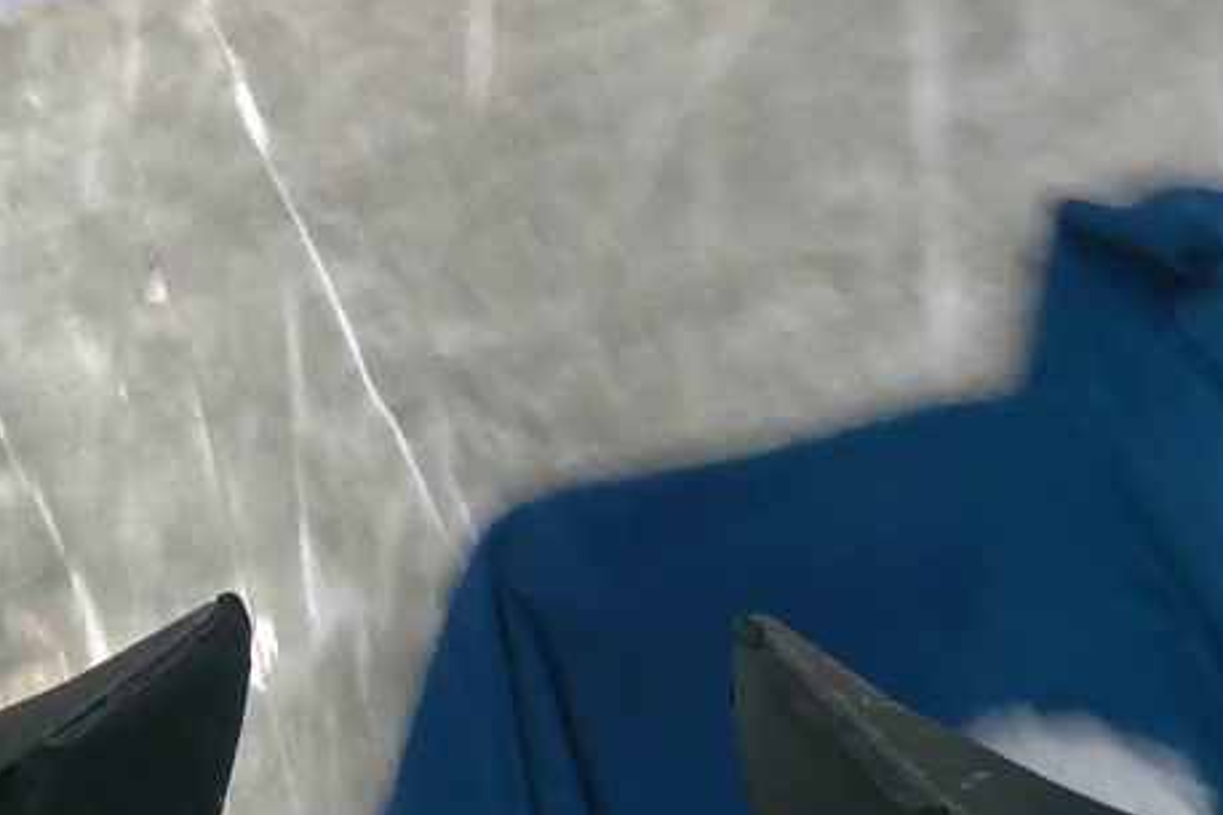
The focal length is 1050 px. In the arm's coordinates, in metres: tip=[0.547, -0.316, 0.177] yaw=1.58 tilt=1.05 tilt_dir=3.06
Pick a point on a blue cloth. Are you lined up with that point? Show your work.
Blue cloth: at (1141, 541)
Where the gripper would land if lowered vertically: (427, 656)
Offset right in the picture ≈ 0.219 m
Offset up in the picture ≈ 0.039 m
Picture right, in the arm's axes = (cos(yaw), sin(yaw)) = (cos(1.58), sin(1.58)) = (-0.009, 1.000)
Picture up, in the arm's axes = (-sin(yaw), cos(yaw)) = (-1.000, -0.009)
Move = offset right * picture right + offset up * picture up = 0.219 * (-0.009, 1.000) + 0.039 * (-1.000, -0.009) = (-0.041, 0.219) m
New position = tip + move = (0.547, -0.316) + (-0.041, 0.219) = (0.506, -0.097) m
Distance to move = sqrt((-0.041)^2 + 0.219^2) = 0.223 m
Lined up (within 0.02 m)? 0.223 >= 0.02, so no
